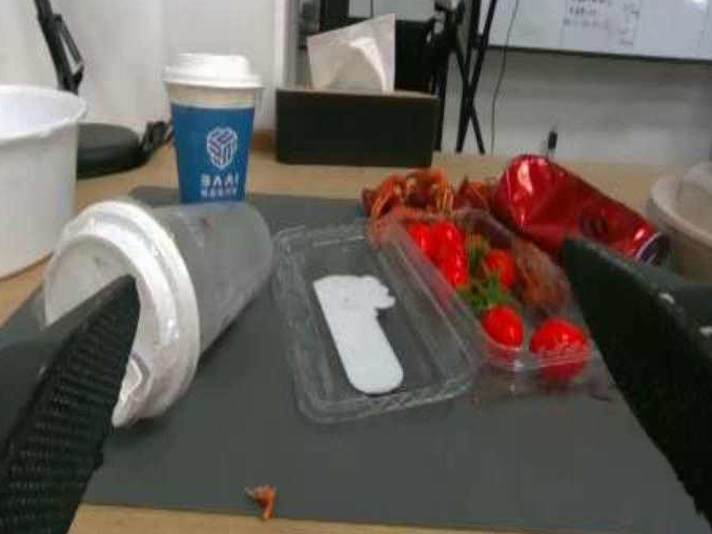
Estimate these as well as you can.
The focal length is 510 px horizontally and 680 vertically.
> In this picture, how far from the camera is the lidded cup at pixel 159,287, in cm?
23.7 centimeters.
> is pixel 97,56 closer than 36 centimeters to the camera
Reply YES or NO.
NO.
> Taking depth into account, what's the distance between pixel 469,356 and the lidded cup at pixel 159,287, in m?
0.180 meters.
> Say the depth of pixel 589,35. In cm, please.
248.6 centimeters.
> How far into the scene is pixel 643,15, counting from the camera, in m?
2.488 meters.
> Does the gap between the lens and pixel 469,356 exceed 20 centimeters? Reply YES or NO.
YES.
